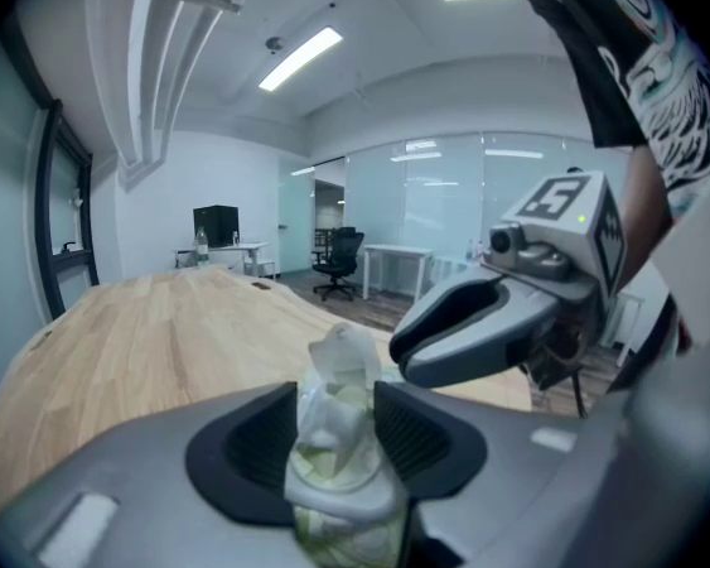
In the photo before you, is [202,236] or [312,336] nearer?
[312,336]

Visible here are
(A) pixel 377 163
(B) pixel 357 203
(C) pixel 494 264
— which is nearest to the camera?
(C) pixel 494 264

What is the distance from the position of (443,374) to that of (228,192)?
11.787ft

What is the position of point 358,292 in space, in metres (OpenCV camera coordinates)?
(0.064, 0.134, 3.134)

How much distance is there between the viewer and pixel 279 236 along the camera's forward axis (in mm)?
3511

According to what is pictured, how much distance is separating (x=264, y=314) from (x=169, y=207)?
305.0cm

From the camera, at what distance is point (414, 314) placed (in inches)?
5.78

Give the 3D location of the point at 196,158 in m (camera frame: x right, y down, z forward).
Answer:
(-2.333, -1.934, 2.005)

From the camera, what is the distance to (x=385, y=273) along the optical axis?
325.4 cm

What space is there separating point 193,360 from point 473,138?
3.44 metres

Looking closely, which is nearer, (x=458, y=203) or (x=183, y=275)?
(x=183, y=275)

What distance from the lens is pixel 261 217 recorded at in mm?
3138

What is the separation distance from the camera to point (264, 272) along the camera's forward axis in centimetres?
324.0

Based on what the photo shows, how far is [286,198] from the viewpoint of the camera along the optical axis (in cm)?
349.9

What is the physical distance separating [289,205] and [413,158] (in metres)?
2.44

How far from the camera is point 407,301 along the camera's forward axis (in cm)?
284.8

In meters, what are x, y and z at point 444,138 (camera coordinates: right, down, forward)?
(1.345, -2.135, 2.307)

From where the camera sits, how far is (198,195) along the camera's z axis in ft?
7.17

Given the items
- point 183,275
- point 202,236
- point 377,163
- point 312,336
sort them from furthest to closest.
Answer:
point 377,163 → point 202,236 → point 183,275 → point 312,336

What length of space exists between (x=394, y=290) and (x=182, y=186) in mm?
3731

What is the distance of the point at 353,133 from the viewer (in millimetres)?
3047

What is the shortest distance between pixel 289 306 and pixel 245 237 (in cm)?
316.7
